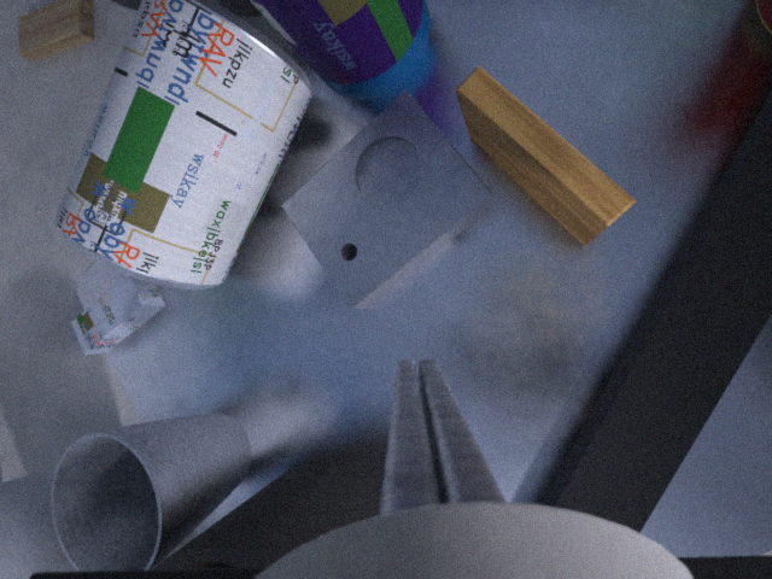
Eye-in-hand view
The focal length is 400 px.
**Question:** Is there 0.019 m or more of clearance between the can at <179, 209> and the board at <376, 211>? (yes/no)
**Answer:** No.

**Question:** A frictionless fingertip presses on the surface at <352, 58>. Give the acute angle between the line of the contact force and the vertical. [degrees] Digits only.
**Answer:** 90

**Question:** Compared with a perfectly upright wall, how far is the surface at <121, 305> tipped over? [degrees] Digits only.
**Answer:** 90

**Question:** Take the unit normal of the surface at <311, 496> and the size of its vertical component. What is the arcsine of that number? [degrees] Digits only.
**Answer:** 0

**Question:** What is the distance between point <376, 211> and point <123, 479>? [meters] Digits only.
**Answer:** 0.179

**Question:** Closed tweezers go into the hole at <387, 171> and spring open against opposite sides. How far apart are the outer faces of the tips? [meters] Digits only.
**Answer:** 0.031

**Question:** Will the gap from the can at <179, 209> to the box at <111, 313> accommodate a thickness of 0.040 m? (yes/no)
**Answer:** No.

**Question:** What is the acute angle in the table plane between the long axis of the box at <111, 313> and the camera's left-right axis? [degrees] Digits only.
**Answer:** 32

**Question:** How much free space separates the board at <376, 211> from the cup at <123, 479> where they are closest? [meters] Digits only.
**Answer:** 0.093

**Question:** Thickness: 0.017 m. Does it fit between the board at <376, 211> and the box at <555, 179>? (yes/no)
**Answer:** No.

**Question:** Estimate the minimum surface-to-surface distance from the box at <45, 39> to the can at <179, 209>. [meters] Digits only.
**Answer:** 0.120

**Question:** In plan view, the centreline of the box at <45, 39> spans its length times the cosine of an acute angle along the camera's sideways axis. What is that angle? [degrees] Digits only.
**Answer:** 3

